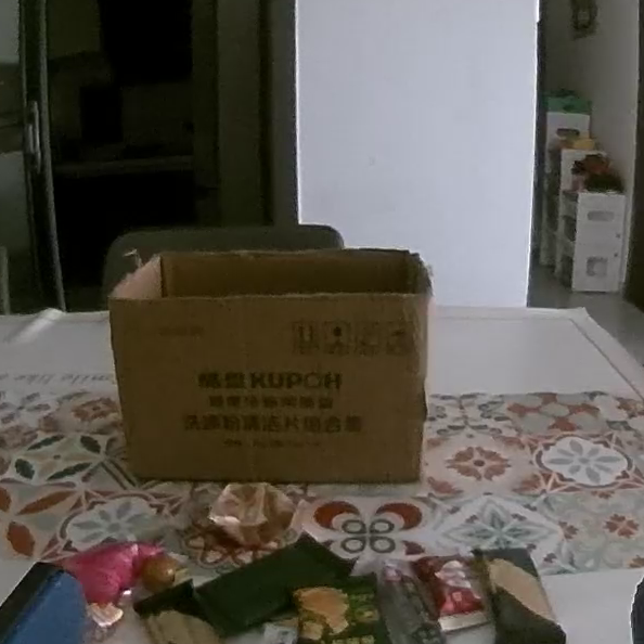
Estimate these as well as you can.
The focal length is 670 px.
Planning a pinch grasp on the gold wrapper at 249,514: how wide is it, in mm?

50 millimeters

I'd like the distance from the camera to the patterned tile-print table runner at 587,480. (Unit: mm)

507 millimeters

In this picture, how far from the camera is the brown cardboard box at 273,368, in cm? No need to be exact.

47 centimeters

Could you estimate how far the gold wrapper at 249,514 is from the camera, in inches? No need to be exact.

17 inches

